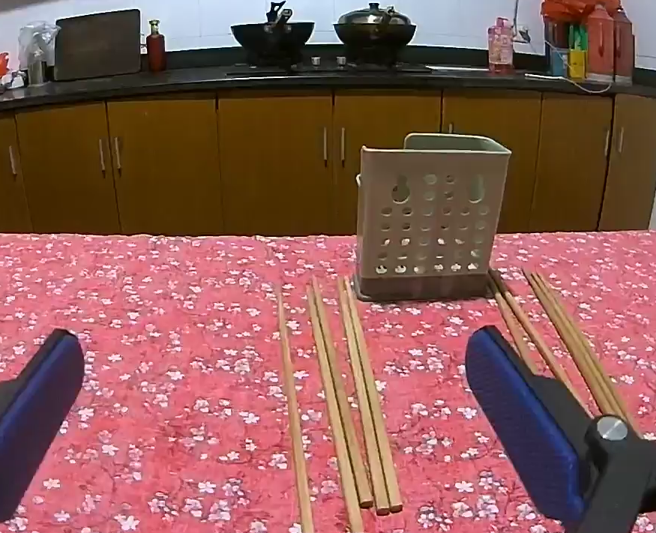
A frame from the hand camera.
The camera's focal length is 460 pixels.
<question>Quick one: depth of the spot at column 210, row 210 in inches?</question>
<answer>61.8</answer>
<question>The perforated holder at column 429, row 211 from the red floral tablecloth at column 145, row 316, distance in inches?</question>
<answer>10.7</answer>
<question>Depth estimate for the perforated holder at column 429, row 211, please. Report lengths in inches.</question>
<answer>15.8</answer>
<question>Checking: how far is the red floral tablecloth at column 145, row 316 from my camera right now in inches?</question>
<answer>15.6</answer>
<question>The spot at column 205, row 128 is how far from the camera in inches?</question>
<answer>56.6</answer>
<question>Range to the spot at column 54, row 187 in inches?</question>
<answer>57.1</answer>
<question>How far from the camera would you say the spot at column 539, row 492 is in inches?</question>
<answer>3.2</answer>
